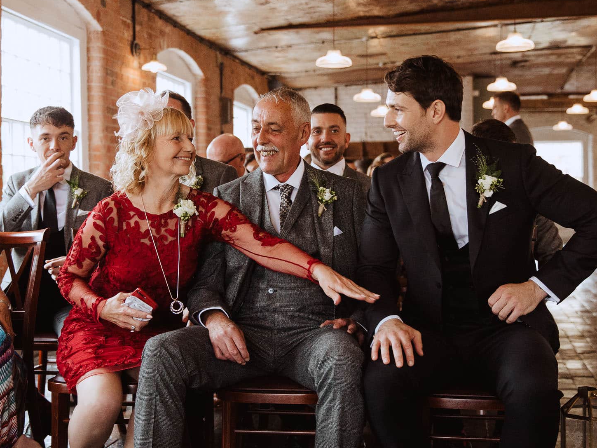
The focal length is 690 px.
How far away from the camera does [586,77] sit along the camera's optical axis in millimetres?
15942

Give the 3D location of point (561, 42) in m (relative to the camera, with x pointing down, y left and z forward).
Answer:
(-3.19, -4.61, 12.14)

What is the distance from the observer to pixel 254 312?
2.77 metres

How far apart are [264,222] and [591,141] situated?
1857 centimetres

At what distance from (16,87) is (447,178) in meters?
5.53

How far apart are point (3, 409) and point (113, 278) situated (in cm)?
66

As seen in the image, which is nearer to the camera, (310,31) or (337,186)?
(337,186)

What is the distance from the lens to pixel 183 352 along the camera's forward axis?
2352 millimetres

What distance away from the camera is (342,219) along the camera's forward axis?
9.59 feet

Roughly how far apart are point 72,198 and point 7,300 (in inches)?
37.5

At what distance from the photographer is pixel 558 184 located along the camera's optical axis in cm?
246

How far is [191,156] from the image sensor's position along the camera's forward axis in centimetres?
272

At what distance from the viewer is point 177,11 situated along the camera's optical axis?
964 centimetres

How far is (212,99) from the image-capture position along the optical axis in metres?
11.8

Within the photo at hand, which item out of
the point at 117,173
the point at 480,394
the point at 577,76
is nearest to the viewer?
the point at 480,394

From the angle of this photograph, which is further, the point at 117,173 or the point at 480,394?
the point at 117,173

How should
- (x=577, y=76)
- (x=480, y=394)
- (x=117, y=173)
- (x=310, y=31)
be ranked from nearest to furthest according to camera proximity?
1. (x=480, y=394)
2. (x=117, y=173)
3. (x=310, y=31)
4. (x=577, y=76)

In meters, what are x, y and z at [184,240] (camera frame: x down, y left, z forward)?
(0.06, 0.45, 2.71)

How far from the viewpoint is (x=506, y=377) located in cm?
223

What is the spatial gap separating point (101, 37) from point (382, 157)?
3647 millimetres

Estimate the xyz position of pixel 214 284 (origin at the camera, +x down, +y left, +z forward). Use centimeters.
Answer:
(25, 34, 279)

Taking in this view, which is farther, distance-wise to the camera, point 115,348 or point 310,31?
point 310,31

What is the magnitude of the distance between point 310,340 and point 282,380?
0.18m
